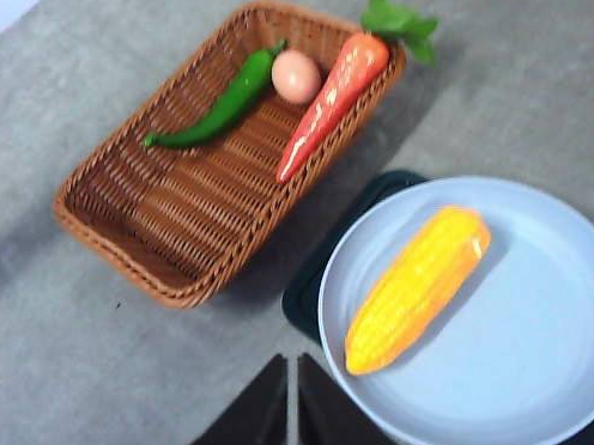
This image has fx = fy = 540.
Camera-to-spot at x=146, y=236 range?
A. 857 mm B. 278 mm C. 489 mm D. 159 mm

C

Give me the range from the camera to the spot at x=470, y=369.
A. 226 mm B. 567 mm C. 358 mm

C

depth of the spot at x=558, y=241
A. 812 mm B. 379 mm

B

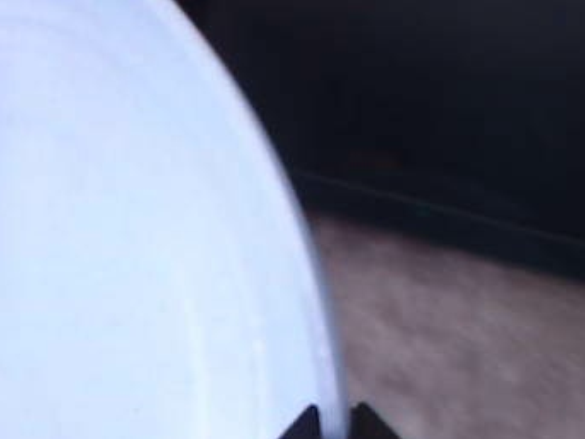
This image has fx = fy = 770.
Camera-to-spot at x=577, y=193 range?
A. 641 mm B. 440 mm C. 302 mm D. 207 mm

D

Give me the range from the camera to the spot at x=142, y=195.
A. 288 mm B. 146 mm

B

depth of the spot at x=241, y=183
A. 131 mm B. 82 mm

A

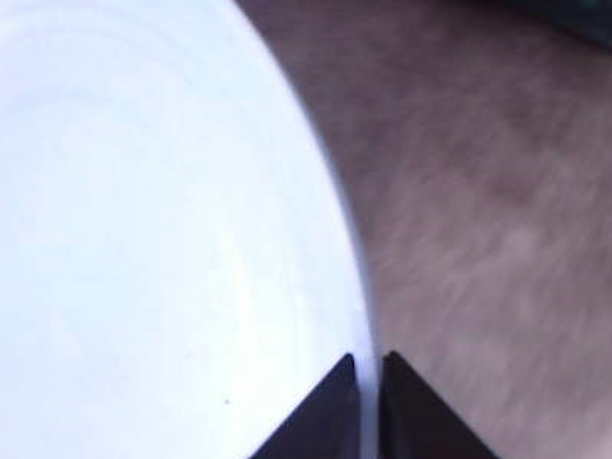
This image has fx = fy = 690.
Camera-to-spot at x=470, y=235 range?
A. 485 mm B. 189 mm C. 777 mm D. 302 mm

B

Give me the range from the camera to the spot at x=605, y=300.
A. 171 mm B. 118 mm

A

depth of the spot at x=11, y=184
A. 626 mm B. 334 mm C. 178 mm D. 95 mm

C

